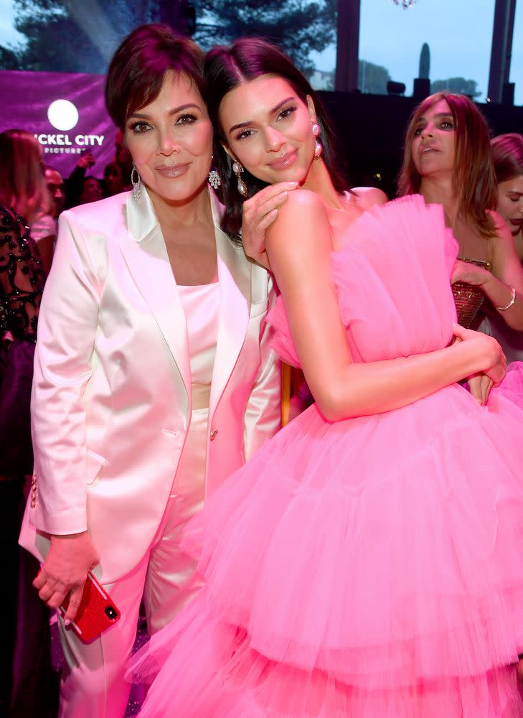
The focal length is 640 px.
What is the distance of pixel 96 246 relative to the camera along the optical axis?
1.72 m

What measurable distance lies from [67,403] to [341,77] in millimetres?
7383

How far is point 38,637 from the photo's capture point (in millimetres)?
2270

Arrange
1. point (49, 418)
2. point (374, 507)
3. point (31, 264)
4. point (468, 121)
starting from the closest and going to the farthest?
point (374, 507) → point (49, 418) → point (31, 264) → point (468, 121)

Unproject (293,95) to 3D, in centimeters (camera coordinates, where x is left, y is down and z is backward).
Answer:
(-9, -71, -173)

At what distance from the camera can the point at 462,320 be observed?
2.65 m

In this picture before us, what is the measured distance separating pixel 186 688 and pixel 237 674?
12 centimetres

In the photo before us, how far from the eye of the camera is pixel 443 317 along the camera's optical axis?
154 cm

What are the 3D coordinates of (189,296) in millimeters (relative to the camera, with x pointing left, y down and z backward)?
(209, -182, -1852)

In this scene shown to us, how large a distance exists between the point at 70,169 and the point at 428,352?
19.1 ft

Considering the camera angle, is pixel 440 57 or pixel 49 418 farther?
pixel 440 57

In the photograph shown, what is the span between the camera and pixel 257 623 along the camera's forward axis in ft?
4.17

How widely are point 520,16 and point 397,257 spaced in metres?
8.30

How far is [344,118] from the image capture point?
5.62 m

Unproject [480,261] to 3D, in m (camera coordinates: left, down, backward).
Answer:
(-0.93, -0.41, -2.71)

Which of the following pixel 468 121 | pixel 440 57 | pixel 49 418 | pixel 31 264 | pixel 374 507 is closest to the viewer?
pixel 374 507

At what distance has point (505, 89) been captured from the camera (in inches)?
307

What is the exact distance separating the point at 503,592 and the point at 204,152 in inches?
54.1

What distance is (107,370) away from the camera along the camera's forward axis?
174 cm

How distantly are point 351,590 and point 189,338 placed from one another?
87 centimetres

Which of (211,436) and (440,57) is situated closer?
(211,436)

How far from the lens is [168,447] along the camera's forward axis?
177 centimetres

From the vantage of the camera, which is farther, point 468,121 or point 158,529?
point 468,121
